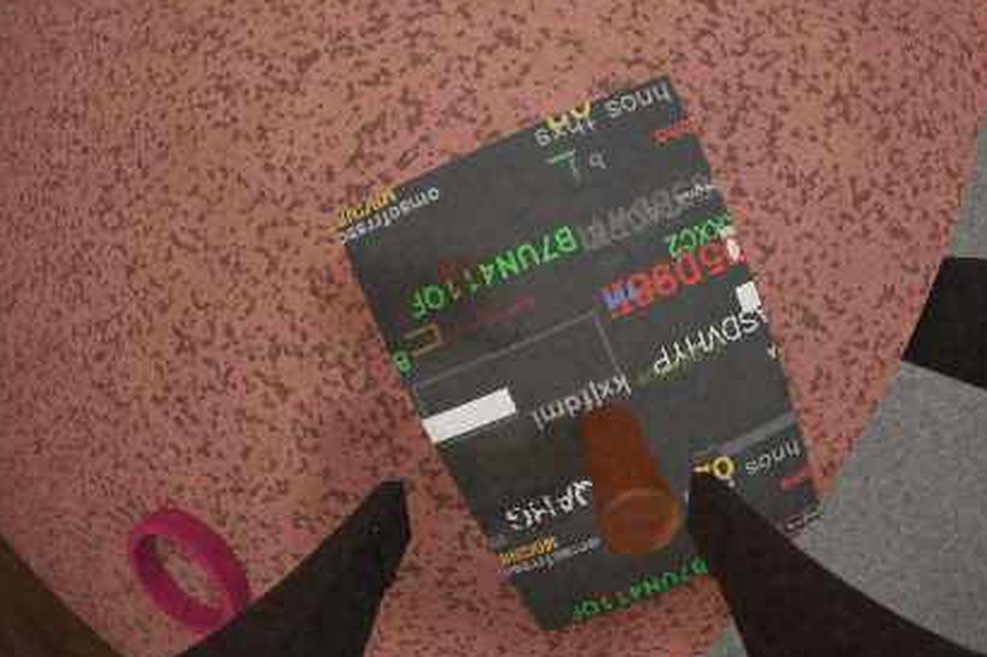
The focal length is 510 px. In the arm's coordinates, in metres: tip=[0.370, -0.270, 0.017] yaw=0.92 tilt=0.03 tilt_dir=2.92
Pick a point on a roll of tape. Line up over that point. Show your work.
Roll of tape: at (205, 552)
Spot straight below the gripper: (547, 393)
Offset right in the picture ≈ -0.211 m
Offset up in the picture ≈ -0.111 m
Picture right, in the arm's axes = (cos(yaw), sin(yaw)) = (cos(0.92), sin(0.92)) = (0.606, 0.796)
Picture up, in the arm's axes = (-sin(yaw), cos(yaw)) = (-0.796, 0.606)
Move = offset right × picture right + offset up × picture up = -0.211 × (0.606, 0.796) + (-0.111) × (-0.796, 0.606) = (-0.040, -0.235) m
New position = tip + move = (0.370, -0.270) + (-0.040, -0.235) = (0.330, -0.505) m
Distance to move = √((-0.040)² + (-0.235)²) = 0.238 m
Lined up before moving (within 0.02 m)? 0.238 ≥ 0.02, so no
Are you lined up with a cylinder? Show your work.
Cylinder: at (627, 484)
Spot straight below the gripper: (547, 393)
Offset right in the picture ≈ 0.023 m
Offset up in the picture ≈ -0.006 m
Picture right, in the arm's axes = (cos(yaw), sin(yaw)) = (cos(0.92), sin(0.92)) = (0.606, 0.796)
Picture up, in the arm's axes = (-sin(yaw), cos(yaw)) = (-0.796, 0.606)
Move = offset right × picture right + offset up × picture up = 0.023 × (0.606, 0.796) + (-0.006) × (-0.796, 0.606) = (0.019, 0.015) m
New position = tip + move = (0.370, -0.270) + (0.019, 0.015) = (0.389, -0.255) m
Distance to move = √(0.019² + 0.015²) = 0.024 m
Lined up (within 0.02 m)? 0.024 ≥ 0.02, so no
